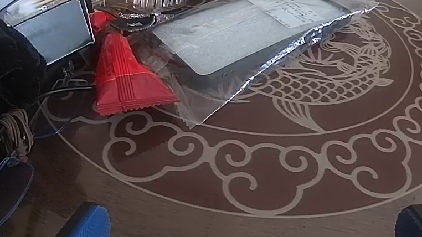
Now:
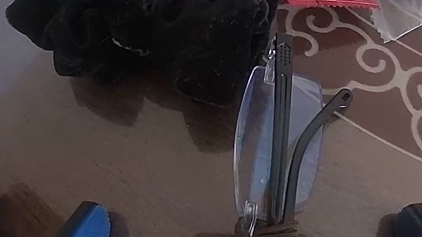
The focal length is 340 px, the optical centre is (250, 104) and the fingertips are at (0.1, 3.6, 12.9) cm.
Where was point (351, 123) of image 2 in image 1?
[168, 199]
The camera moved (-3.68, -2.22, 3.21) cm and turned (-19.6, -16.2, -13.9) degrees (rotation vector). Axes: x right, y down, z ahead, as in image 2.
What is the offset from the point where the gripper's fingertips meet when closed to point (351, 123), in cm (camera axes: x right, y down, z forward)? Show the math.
In image 1: (168, 199)
Lens distortion: too large to triangulate
Estimated depth ≈ 13.0 cm
Right of the camera = (x - centre x) × depth / focal length = (351 - 250) × 13.0 / 340 = 3.9 cm
Down from the camera = (y - centre y) × depth / focal length = (123 - 104) × 13.0 / 340 = 0.7 cm
Offset = (right, down, depth) - fingertips = (3.9, 0.7, 13.0) - (0.1, 3.6, 12.9) = (3.8, -2.9, 0.1) cm
Between the fingers? no
